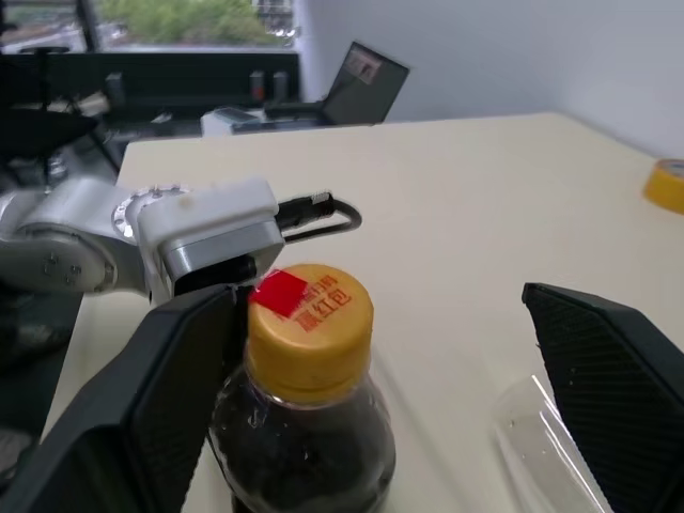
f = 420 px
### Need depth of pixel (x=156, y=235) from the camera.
13.3cm

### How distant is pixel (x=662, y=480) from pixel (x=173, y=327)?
7.9cm

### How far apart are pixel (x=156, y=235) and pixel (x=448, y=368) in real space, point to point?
21.7cm

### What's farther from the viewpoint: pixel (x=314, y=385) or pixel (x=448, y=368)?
pixel (x=448, y=368)

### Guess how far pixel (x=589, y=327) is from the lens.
7.7cm

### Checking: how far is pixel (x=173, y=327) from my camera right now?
7.2cm

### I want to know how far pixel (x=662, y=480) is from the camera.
6.1cm

